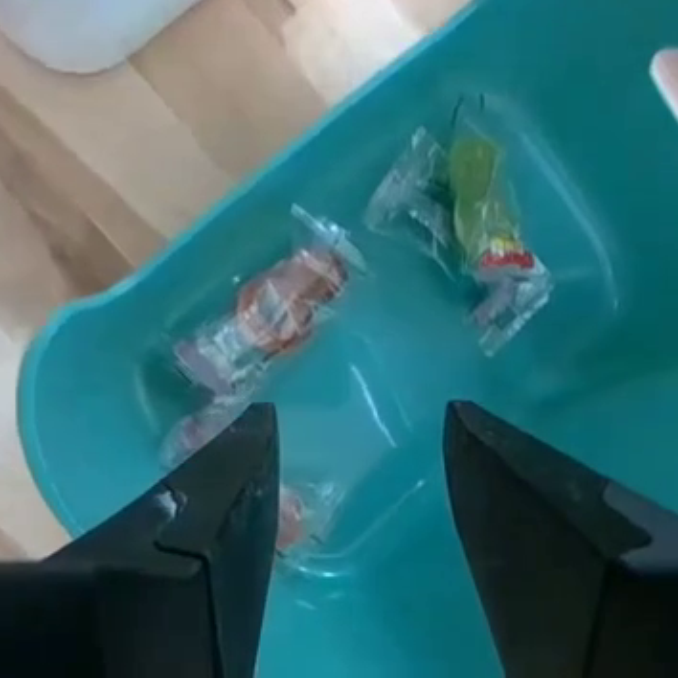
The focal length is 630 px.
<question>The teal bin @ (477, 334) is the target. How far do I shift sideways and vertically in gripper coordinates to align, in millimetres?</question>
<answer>48 mm to the right, 27 mm down</answer>
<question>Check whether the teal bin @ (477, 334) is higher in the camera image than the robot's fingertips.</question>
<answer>yes</answer>
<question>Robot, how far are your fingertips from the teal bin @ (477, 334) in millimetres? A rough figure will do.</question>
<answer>131 mm</answer>
